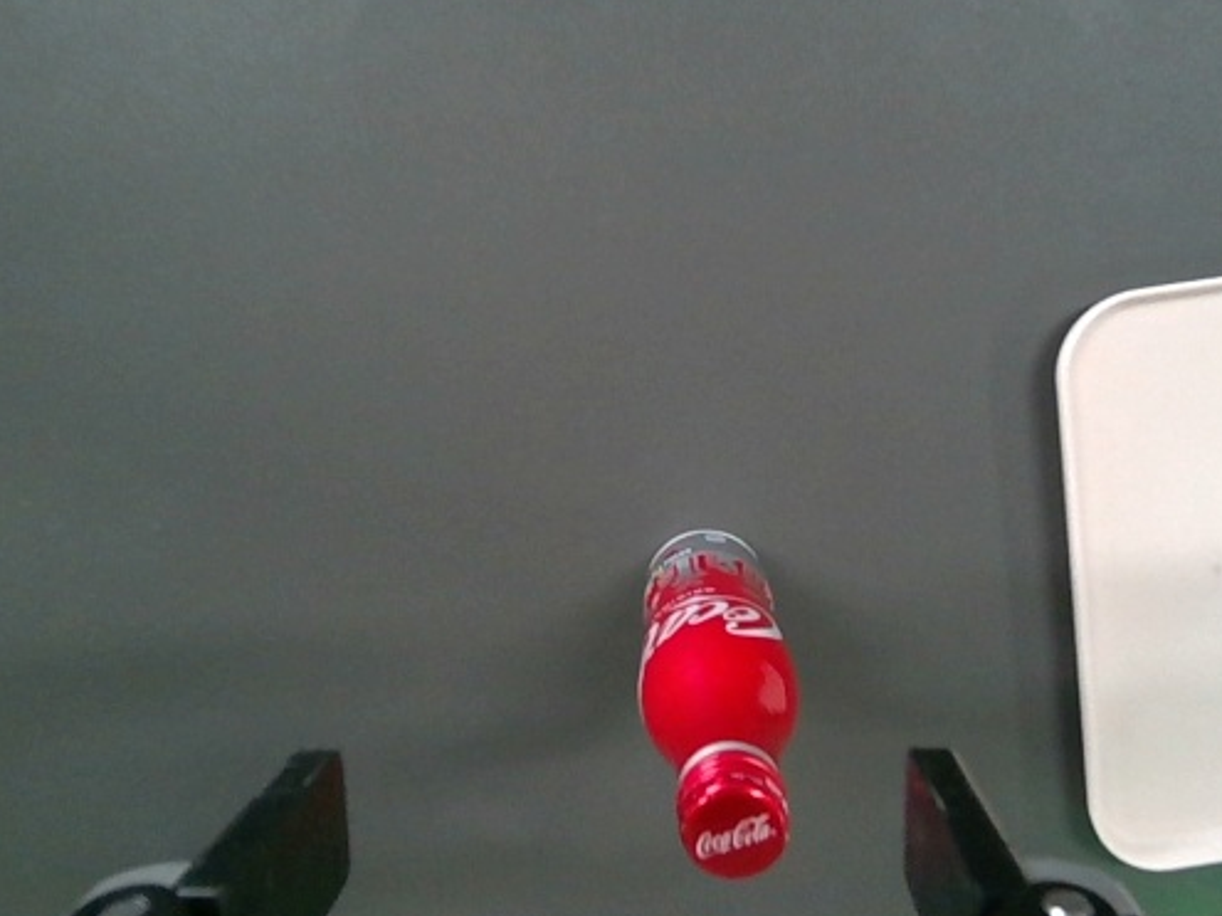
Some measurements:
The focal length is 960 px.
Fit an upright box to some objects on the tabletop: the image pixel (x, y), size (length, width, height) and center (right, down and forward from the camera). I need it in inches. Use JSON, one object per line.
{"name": "red Coca-Cola bottle", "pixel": [717, 675], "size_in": [1.7, 1.5, 7.3], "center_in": [1.2, 2.5, 12.3]}

